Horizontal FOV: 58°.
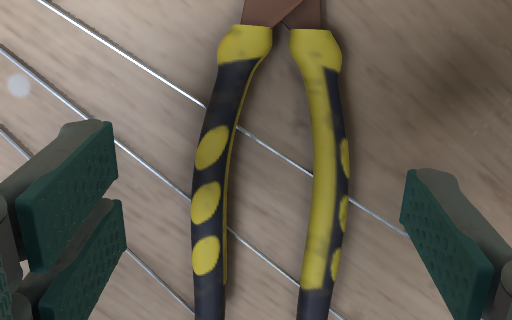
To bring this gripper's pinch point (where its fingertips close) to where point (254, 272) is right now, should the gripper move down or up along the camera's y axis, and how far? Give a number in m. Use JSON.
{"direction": "down", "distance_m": 0.036}

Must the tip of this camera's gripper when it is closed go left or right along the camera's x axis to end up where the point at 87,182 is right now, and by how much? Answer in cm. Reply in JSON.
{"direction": "left", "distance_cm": 4.4}

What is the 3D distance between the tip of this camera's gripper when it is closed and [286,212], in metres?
0.07

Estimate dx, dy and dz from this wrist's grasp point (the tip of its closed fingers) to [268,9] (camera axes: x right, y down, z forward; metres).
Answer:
(0.003, -0.070, 0.037)

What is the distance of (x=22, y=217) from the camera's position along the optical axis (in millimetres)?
93

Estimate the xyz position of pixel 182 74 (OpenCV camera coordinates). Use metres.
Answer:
(-0.030, -0.035, 0.187)

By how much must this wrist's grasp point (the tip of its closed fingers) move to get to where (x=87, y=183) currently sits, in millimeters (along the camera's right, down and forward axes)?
(-44, -9, -15)

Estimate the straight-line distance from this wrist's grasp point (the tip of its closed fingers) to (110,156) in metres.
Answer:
0.05

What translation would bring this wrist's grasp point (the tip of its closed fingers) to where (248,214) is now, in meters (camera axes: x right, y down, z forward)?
(-0.005, 0.009, 0.070)

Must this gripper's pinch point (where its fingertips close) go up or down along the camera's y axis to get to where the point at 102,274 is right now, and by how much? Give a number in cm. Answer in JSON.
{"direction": "down", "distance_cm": 1.8}

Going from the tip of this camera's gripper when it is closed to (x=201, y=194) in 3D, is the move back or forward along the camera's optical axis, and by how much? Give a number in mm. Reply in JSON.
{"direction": "forward", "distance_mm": 49}

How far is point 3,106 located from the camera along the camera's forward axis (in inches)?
7.58

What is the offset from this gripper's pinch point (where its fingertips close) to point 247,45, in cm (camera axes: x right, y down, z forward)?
(-0.4, -5.6, 3.7)

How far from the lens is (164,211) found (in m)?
0.20

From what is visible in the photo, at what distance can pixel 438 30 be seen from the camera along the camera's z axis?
181 millimetres

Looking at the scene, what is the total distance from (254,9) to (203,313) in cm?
12.3

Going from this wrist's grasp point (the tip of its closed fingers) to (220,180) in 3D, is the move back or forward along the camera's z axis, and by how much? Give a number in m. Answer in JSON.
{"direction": "forward", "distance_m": 0.049}

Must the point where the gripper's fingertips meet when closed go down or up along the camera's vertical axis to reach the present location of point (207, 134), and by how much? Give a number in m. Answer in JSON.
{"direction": "up", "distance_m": 0.024}
